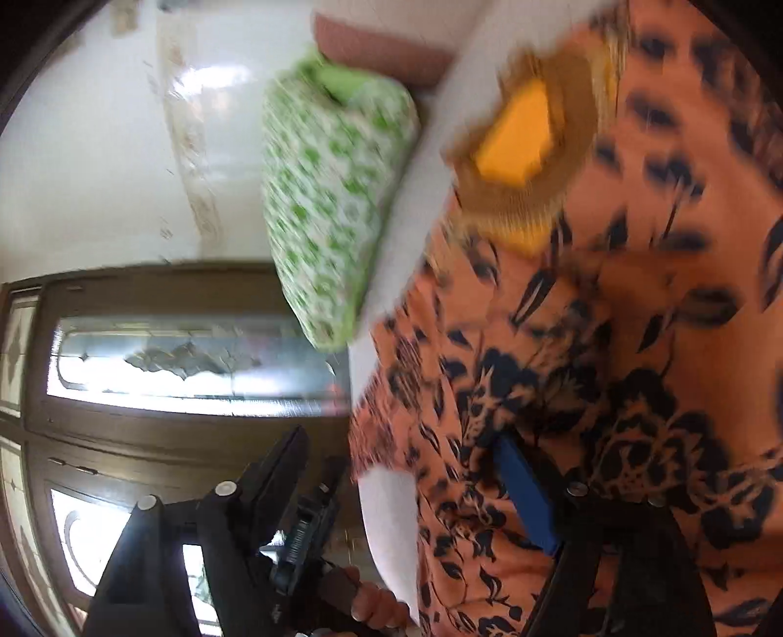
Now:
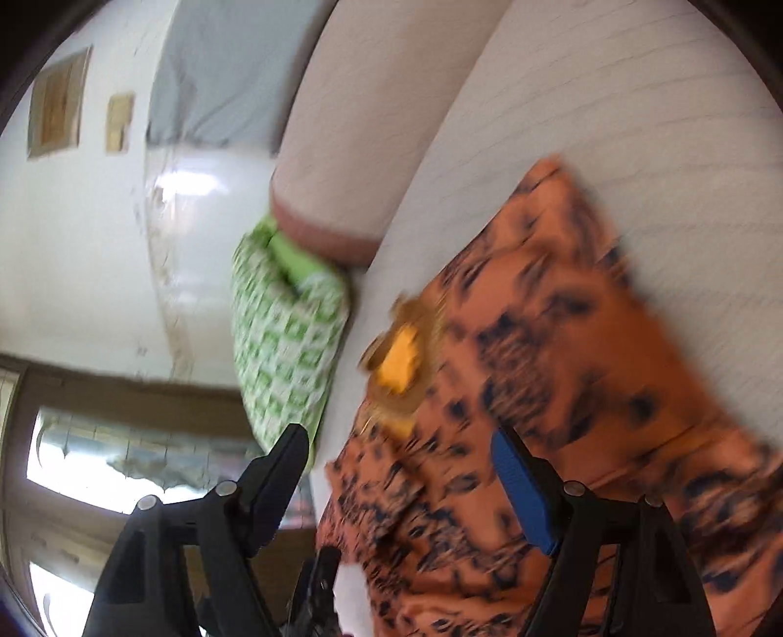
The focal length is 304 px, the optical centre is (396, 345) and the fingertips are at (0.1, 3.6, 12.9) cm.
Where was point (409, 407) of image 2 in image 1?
[543, 196]
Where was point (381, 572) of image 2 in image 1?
[449, 490]
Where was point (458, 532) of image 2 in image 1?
[668, 424]
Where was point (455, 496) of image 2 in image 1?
[681, 338]
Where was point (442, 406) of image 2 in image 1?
[629, 168]
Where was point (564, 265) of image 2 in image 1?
out of view
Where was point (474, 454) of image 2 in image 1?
[724, 246]
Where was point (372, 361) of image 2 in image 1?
[464, 150]
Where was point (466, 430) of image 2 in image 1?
[695, 202]
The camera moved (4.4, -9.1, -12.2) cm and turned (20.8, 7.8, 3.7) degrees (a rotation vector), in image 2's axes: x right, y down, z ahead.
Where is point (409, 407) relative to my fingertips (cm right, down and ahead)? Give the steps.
Same point in image 1: (543, 196)
Lens distortion: too large to triangulate
Estimated depth ≈ 28.1 cm
Right of the camera ≈ 1.2 cm
Down from the camera ≈ 5.9 cm
From the fingertips = (right, down, depth) - fingertips = (1.2, 5.9, 28.1) - (0.1, 3.6, 12.9) = (1.1, 2.3, 15.2) cm
If I closed now, would that point be between the fingertips? no
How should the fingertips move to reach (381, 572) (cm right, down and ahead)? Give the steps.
Same point in image 1: (449, 490)
Lens distortion: too large to triangulate
Estimated depth ≈ 27.1 cm
Right of the camera ≈ -1.7 cm
Down from the camera ≈ 25.6 cm
From the fingertips = (right, down, depth) - fingertips = (-1.7, 25.6, 27.1) - (0.1, 3.6, 12.9) = (-1.8, 22.0, 14.2) cm
If I closed now, would that point be between the fingertips? no
